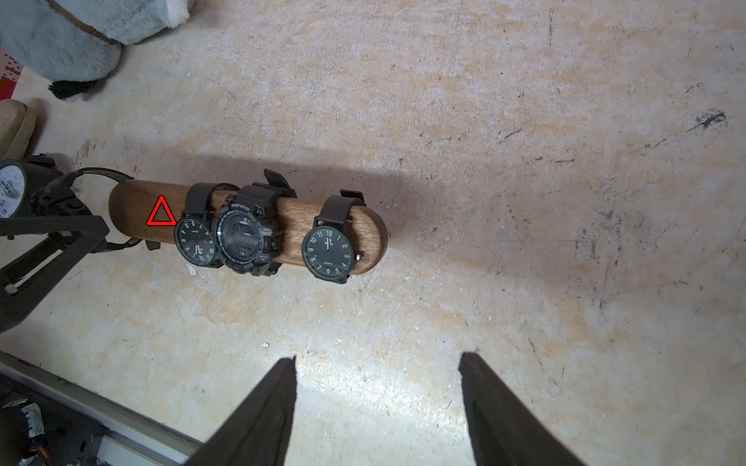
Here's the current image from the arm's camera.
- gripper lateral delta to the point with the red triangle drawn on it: Left: 186 millimetres.
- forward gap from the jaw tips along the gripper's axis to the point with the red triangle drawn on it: 143 millimetres.
